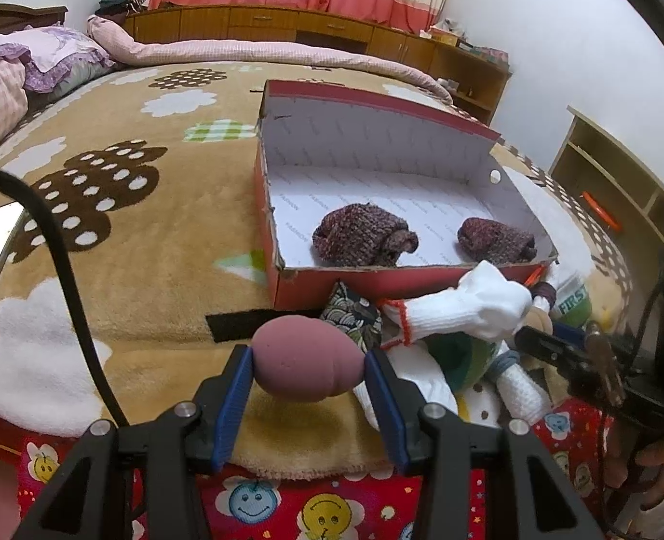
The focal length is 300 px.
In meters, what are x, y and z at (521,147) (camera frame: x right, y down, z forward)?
(1.297, -0.823, 1.572)

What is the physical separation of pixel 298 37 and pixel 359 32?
50.1 centimetres

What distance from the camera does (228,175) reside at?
26.0cm

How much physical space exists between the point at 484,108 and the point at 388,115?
2149 millimetres

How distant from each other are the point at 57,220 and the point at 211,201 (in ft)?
0.546

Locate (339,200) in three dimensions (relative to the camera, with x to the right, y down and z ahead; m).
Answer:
(0.008, -0.064, 0.265)

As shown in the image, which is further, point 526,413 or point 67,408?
point 526,413

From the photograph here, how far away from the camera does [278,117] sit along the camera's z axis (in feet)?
0.767

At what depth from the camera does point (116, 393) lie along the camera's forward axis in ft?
0.417

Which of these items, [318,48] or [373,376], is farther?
[318,48]

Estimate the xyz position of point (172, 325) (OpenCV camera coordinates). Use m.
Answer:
(-0.100, 0.035, 0.165)

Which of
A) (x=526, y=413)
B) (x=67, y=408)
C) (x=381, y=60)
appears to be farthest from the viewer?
(x=381, y=60)

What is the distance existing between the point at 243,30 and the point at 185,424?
8.137ft

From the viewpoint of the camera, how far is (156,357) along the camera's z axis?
5.84 inches

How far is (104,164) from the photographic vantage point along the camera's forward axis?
0.265 metres

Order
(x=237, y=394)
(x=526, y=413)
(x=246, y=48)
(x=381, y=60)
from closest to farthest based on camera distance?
(x=237, y=394) → (x=526, y=413) → (x=246, y=48) → (x=381, y=60)

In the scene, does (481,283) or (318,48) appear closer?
(481,283)

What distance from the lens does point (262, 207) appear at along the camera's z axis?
0.188 m

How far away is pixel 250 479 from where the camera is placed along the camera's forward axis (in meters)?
0.126

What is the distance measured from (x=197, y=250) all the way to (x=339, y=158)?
0.172m

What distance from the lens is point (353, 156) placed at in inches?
11.52

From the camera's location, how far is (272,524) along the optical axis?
0.105 meters

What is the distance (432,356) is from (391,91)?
88.3 centimetres
